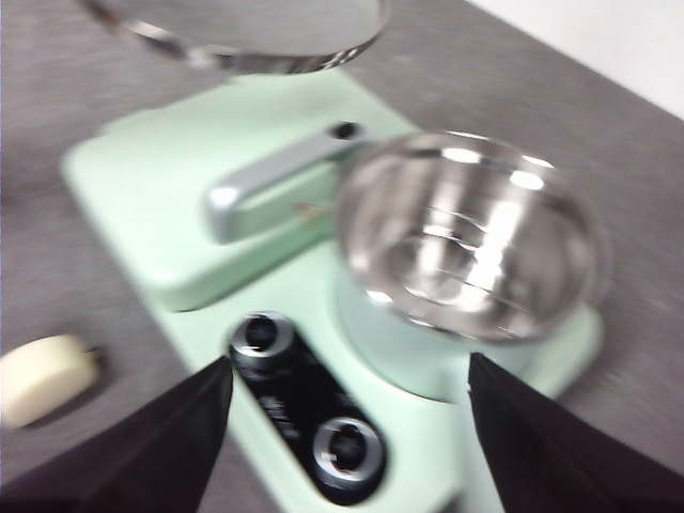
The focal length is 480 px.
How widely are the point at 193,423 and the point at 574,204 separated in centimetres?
26.7

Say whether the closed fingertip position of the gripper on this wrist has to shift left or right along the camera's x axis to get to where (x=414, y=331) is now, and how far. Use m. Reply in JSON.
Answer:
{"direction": "right", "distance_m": 0.032}

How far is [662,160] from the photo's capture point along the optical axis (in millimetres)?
552

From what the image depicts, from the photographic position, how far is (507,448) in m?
0.098

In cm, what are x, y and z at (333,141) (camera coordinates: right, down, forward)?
(-1.2, -8.0, 33.9)

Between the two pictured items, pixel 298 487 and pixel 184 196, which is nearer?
pixel 298 487

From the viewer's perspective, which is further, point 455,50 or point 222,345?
point 455,50

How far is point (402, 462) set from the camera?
282mm

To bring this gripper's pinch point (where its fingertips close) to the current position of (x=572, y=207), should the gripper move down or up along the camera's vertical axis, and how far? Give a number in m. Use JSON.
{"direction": "up", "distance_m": 0.058}

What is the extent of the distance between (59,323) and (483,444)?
1.213 feet

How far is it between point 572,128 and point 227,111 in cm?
40.5

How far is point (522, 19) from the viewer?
2.326ft

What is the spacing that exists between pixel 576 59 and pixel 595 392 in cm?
49.7

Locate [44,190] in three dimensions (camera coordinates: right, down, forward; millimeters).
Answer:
(-287, -60, 455)

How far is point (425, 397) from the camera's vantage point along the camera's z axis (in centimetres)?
30.4

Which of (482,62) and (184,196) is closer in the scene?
(184,196)

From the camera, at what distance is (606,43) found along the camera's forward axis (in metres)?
0.636

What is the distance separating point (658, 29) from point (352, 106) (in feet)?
1.404

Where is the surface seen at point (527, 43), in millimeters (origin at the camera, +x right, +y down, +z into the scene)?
(251, -301, 689)

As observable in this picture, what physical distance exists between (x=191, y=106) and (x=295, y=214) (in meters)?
0.151

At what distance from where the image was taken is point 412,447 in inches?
11.32

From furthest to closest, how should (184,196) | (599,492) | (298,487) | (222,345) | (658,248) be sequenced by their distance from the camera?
1. (658,248)
2. (184,196)
3. (222,345)
4. (298,487)
5. (599,492)

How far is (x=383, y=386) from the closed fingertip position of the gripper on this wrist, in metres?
0.195

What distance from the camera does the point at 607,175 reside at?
53.0 centimetres

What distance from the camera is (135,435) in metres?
0.083

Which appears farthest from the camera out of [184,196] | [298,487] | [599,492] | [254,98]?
[254,98]

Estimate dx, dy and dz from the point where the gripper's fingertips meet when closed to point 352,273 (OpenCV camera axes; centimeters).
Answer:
(0.0, -2.0, 13.6)
